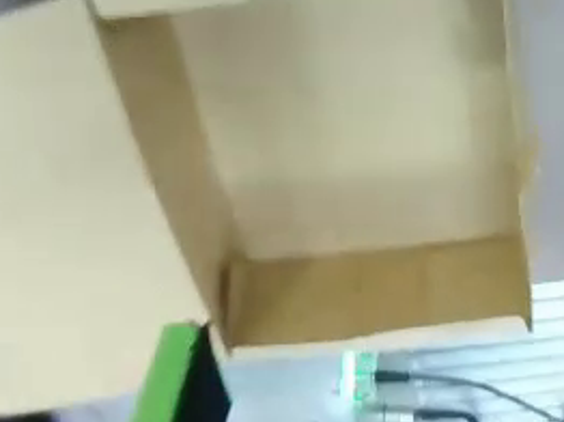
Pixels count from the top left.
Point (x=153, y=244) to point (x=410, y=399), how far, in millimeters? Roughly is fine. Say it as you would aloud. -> Four hundred fifty-five millimetres.
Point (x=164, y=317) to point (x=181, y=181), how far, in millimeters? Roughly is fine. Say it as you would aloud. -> Eighty millimetres.
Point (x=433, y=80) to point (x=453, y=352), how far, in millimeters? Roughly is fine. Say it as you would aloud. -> Four hundred twenty-two millimetres.
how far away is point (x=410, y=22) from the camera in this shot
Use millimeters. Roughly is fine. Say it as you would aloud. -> Four hundred twelve millimetres.
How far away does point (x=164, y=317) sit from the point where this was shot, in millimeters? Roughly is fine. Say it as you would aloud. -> Four hundred fifty millimetres.
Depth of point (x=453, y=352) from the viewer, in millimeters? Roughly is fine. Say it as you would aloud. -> Seven hundred eighty-two millimetres.
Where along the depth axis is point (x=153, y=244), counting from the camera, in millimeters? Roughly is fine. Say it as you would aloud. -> Four hundred nineteen millimetres.
